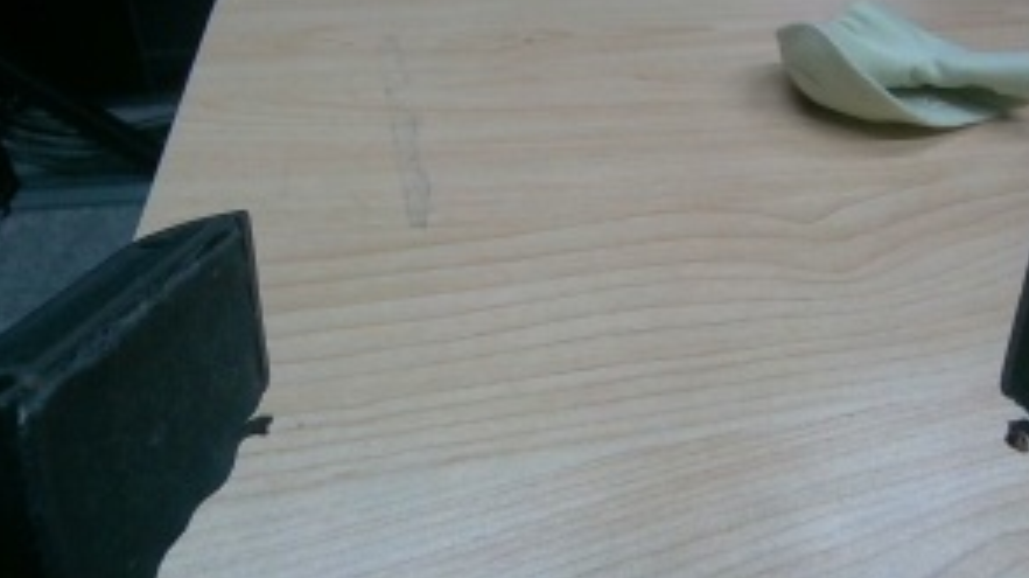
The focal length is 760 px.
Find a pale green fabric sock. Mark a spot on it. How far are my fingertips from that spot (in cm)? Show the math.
Where the fingertips would meet: pixel (628, 268), depth ≈ 11.4 cm
Pale green fabric sock: pixel (869, 64), depth ≈ 30.2 cm
Ahead = object depth - fingertip depth = 30.2 - 11.4 = 18.8 cm
Right of the fingertips ≈ 11.2 cm
Down from the fingertips ≈ -6.9 cm
Total distance = √(ahead² + right² + down²) = √(18.8² + 11.2² + (-6.9)²) = 22.9 cm
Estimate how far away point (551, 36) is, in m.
0.360
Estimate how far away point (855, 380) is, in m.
0.186
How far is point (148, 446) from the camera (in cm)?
6.6
